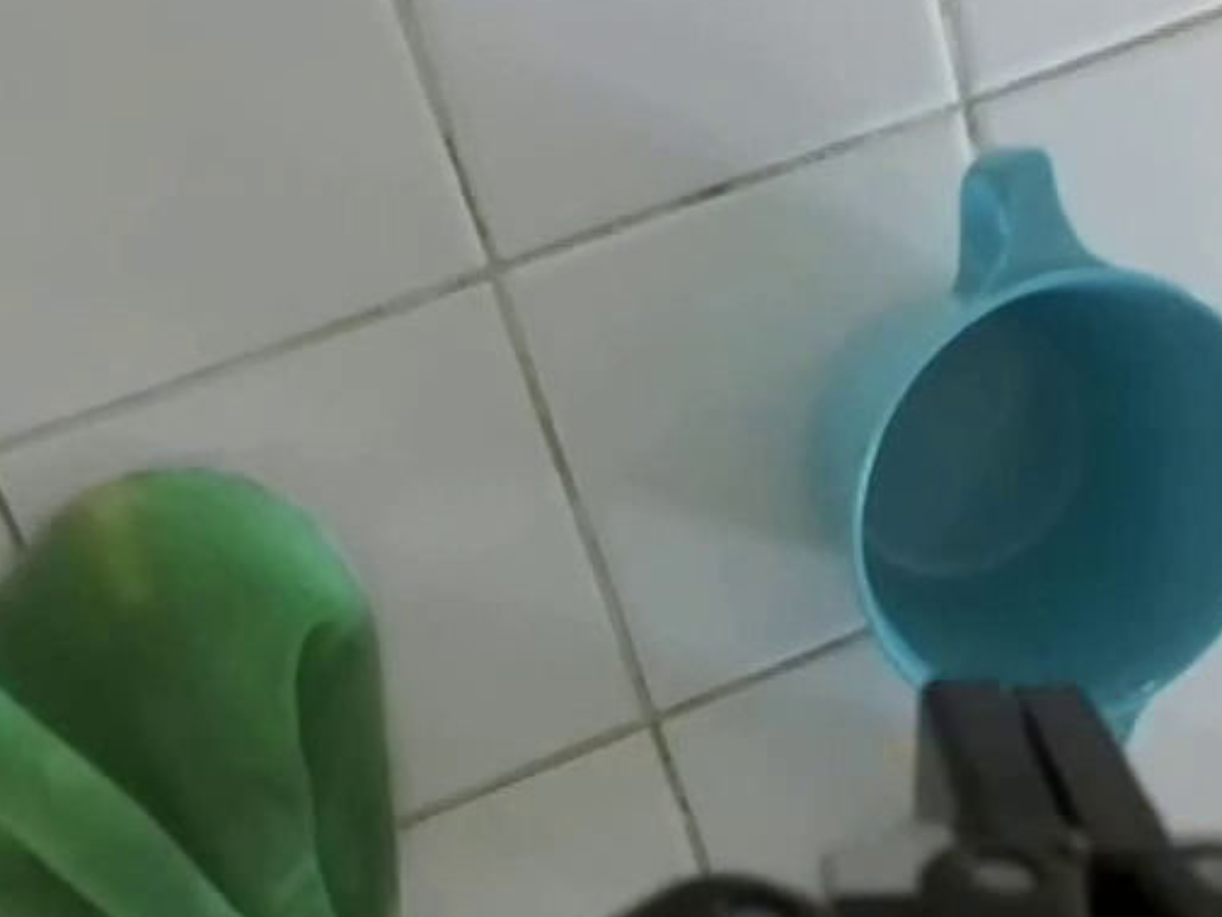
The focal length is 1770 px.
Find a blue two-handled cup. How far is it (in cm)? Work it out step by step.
Position in the image: (1048, 424)
Edges: (877, 636), (1193, 296)
Size in the image = √((1193 - 877)² + (636 - 296)²) = 464 px
True size ≈ 10.3 cm
Depth = focal length × true size / size in the image = 1770 × 10.3 / 464 = 39.3 cm
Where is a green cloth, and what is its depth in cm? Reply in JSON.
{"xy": [93, 799], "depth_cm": 35.0}
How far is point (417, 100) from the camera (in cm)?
35.8
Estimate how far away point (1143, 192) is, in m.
0.411
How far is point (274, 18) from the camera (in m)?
0.346
